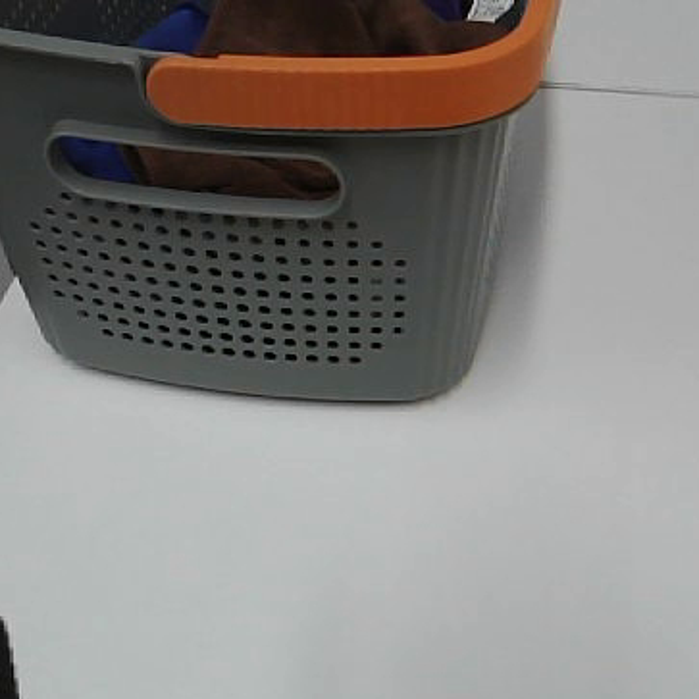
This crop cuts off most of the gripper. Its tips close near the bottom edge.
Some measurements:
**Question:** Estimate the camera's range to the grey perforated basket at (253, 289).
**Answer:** 425 mm

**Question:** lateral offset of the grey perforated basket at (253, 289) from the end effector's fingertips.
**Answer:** left by 53 mm

